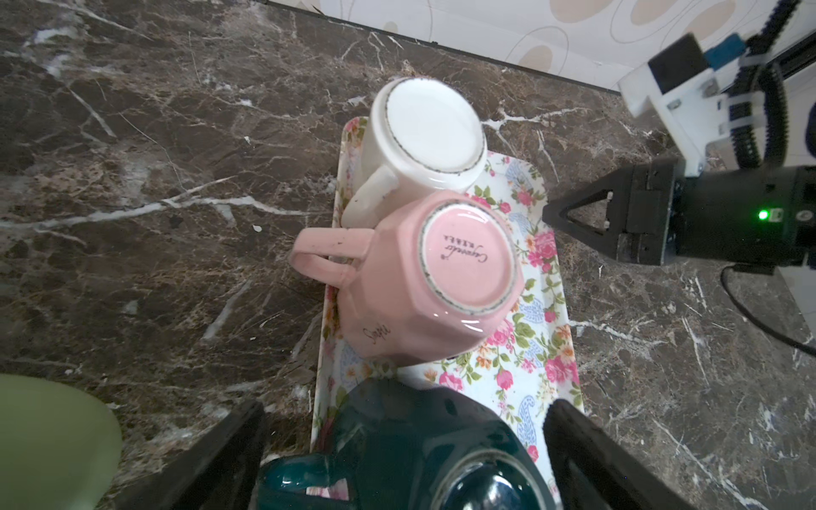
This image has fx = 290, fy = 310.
Prompt: which object is closer to the fingertips, the pink mug @ (432, 283) or the white mug @ (424, 132)? just the name please.
Response: The pink mug.

Prompt: Can you tell if your hand is to the left of the floral tray @ (543, 344)? Reply YES or NO.
Response: YES.

Prompt: Is the floral tray @ (543, 344) down or up from the white mug @ (424, 132), going by the image?
Response: Down.

Prompt: moving the gripper 3 in forward: do the fingertips end up past the floral tray @ (543, 344)? Reply YES or NO.
Response: NO.

